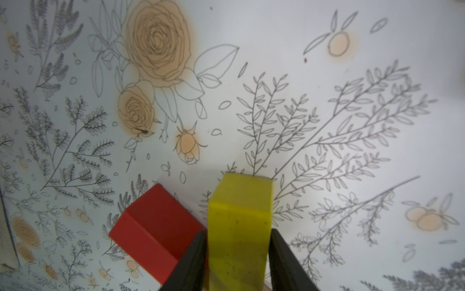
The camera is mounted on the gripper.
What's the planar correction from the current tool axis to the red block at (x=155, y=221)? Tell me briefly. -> 0.048 m to the left and 0.005 m up should do it.
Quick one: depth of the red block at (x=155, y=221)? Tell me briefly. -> 0.098 m or so.
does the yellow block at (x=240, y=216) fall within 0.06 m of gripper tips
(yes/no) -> yes
